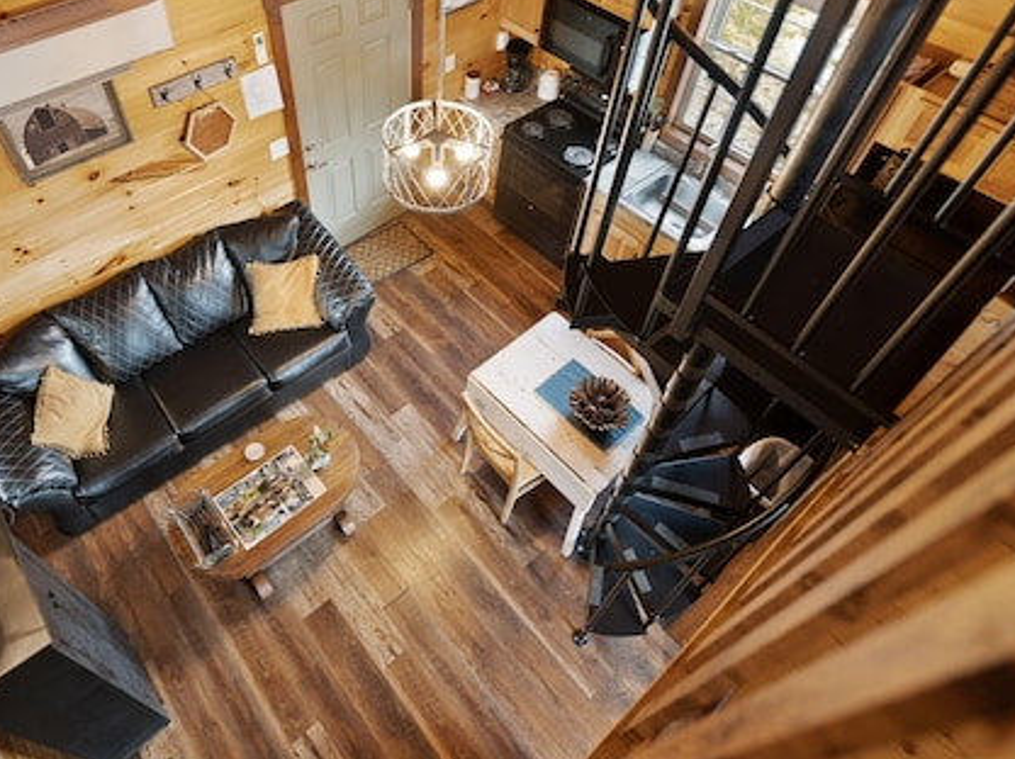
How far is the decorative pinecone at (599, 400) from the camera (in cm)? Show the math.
Edge pixels: (568, 404), (631, 404)
True span ≈ 30.2 cm
Apparent span = 631 - 568 = 63 px
Focal length ≈ 720 px
Distance = focal length × true span / apparent span = 720 × 30.2 / 63 = 345.1 cm
